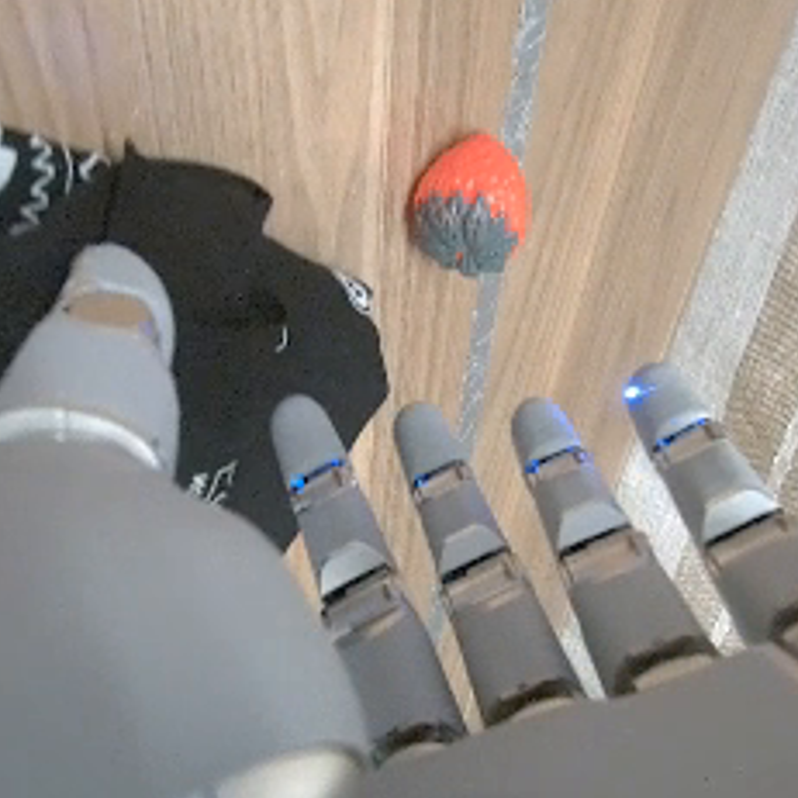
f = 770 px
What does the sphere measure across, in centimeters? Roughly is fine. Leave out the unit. 4
